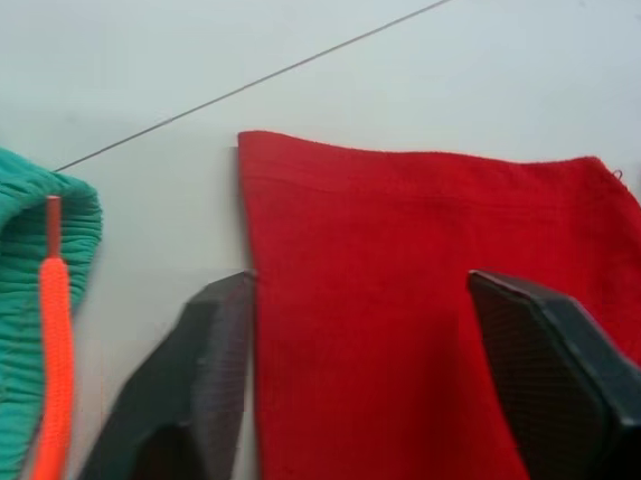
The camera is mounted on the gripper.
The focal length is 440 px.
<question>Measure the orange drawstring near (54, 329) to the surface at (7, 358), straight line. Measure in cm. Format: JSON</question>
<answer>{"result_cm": 0.9}</answer>
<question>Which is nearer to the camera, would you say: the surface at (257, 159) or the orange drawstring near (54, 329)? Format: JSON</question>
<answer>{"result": "orange drawstring near (54, 329)"}</answer>
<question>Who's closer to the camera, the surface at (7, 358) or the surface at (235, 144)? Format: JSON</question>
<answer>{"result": "surface at (7, 358)"}</answer>
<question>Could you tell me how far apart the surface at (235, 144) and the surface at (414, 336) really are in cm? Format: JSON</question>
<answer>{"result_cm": 7.0}</answer>
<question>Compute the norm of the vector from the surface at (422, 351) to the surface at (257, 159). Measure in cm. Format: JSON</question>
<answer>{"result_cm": 6.5}</answer>
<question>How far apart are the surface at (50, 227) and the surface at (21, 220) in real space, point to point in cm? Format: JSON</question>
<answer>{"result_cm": 0.7}</answer>
